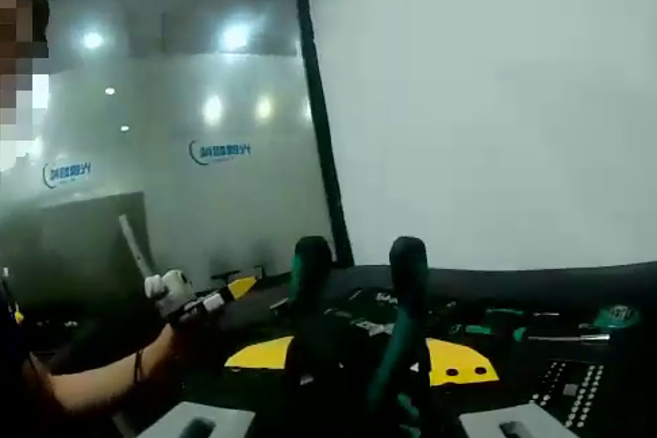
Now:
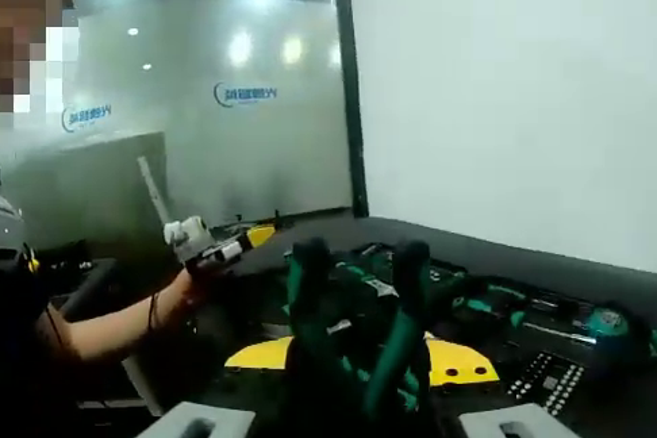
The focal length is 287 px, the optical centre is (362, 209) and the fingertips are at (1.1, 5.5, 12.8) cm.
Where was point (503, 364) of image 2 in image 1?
[515, 377]
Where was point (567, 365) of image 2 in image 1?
[584, 367]
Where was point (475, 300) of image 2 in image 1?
[472, 326]
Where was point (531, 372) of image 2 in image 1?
[548, 382]
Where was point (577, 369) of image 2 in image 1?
[597, 368]
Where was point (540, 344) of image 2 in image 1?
[550, 353]
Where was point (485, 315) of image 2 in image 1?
[486, 337]
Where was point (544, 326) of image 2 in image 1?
[550, 335]
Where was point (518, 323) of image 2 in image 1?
[522, 338]
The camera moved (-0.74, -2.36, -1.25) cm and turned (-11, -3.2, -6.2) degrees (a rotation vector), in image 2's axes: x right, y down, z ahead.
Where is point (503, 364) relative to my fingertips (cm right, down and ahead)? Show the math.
In image 1: (515, 377)
Lens distortion: too large to triangulate
Estimated depth ≈ 21.8 cm
Right of the camera ≈ 13.3 cm
Down from the camera ≈ 14.7 cm
From the fingertips = (right, down, depth) - fingertips = (13.3, 14.7, 21.8) - (1.1, 5.5, 12.8) = (12.2, 9.2, 9.0) cm
Would the fingertips close on that exact spot? no
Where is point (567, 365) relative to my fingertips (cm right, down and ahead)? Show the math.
In image 1: (584, 367)
Lens distortion: too large to triangulate
Estimated depth ≈ 18.7 cm
Right of the camera ≈ 19.2 cm
Down from the camera ≈ 14.7 cm
From the fingertips = (right, down, depth) - fingertips = (19.2, 14.7, 18.7) - (1.1, 5.5, 12.8) = (18.1, 9.2, 5.9) cm
Would the fingertips close on that exact spot? no
